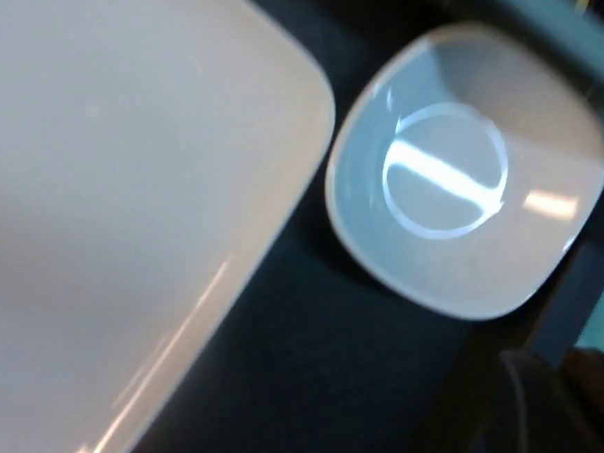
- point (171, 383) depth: 264 millimetres
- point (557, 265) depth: 305 millimetres
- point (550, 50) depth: 274 millimetres
